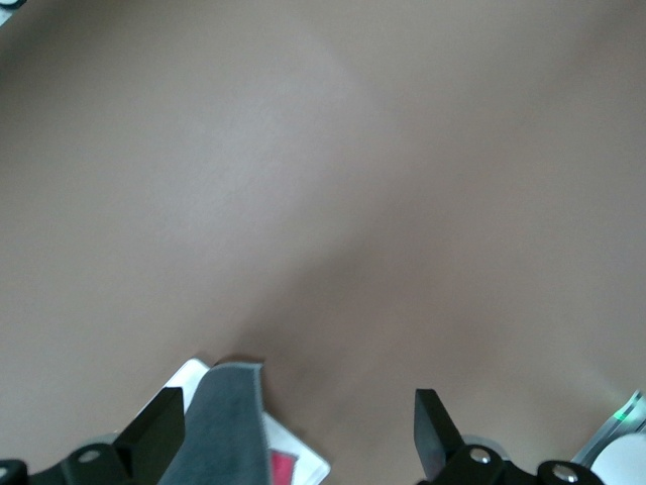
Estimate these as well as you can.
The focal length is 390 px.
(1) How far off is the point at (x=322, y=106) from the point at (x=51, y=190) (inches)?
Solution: approx. 12.6 inches
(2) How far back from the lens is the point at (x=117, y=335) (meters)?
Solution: approx. 0.461 meters
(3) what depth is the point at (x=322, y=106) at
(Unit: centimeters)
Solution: approx. 46.5 centimeters
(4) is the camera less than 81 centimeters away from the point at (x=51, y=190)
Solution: yes
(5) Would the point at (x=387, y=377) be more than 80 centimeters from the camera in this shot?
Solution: no
